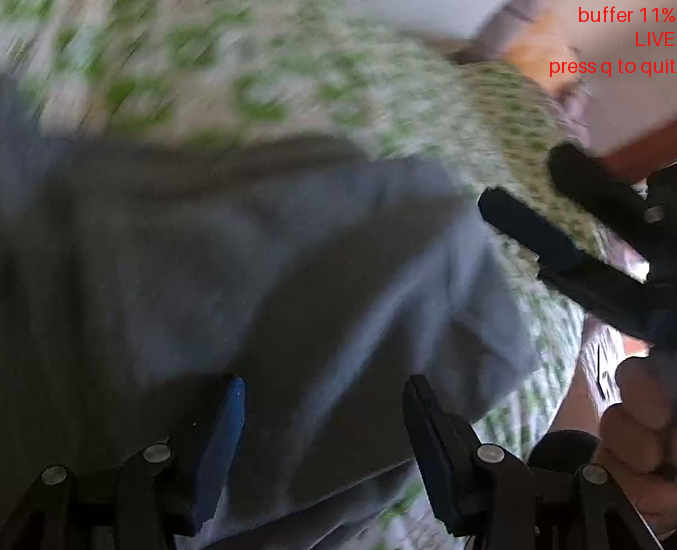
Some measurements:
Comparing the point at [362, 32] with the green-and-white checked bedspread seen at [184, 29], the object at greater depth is the point at [362, 32].
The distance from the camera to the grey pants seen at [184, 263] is twelve centimetres.
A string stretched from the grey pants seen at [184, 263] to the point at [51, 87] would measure thirteen centimetres.
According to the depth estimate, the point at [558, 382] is thirty-seven centimetres from the camera.
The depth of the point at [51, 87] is thirteen centimetres.
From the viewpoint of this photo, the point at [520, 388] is twenty-eight centimetres away.
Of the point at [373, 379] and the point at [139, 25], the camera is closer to the point at [373, 379].
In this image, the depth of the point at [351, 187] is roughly eighteen centimetres.
